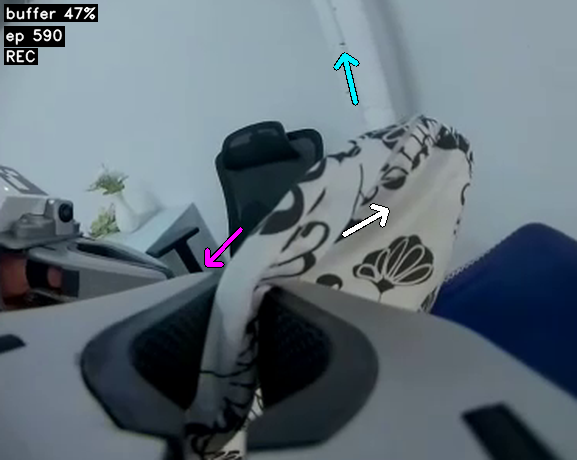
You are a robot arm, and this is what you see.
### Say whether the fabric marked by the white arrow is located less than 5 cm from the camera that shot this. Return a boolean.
False

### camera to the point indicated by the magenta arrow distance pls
Looks like 117.5 cm.

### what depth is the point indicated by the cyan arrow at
Roughly 61.6 cm from the viewpoint.

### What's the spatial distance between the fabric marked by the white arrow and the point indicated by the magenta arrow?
Just about 116.2 cm.

